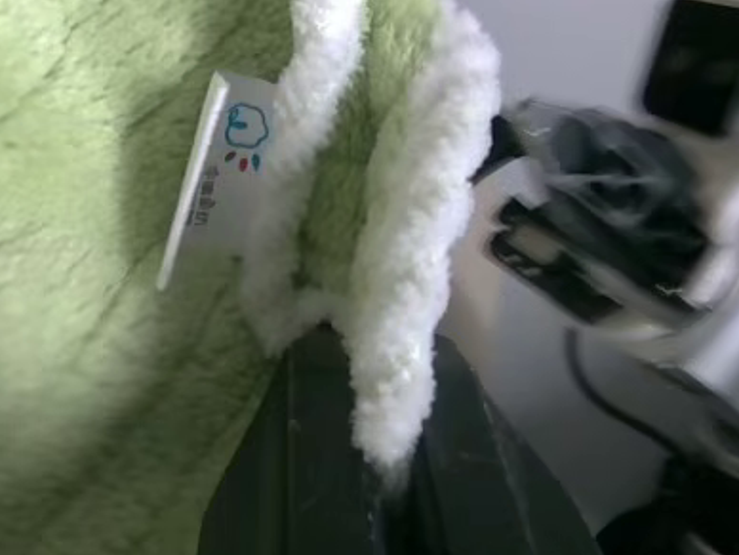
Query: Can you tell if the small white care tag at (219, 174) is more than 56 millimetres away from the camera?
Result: Yes.
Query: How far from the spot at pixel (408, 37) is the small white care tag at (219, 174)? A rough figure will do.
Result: 28 millimetres.
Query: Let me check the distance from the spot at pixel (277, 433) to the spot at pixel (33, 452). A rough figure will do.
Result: 33 millimetres.
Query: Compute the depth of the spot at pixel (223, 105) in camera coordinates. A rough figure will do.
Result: 92 millimetres.
